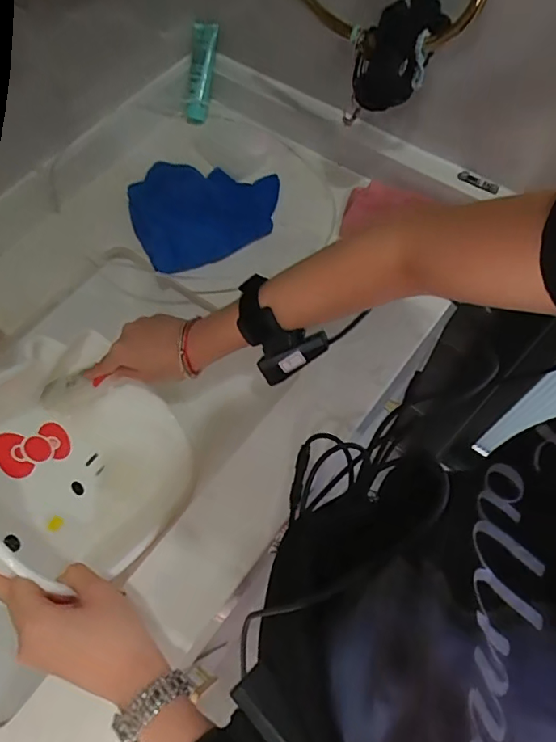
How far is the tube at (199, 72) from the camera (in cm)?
70.9
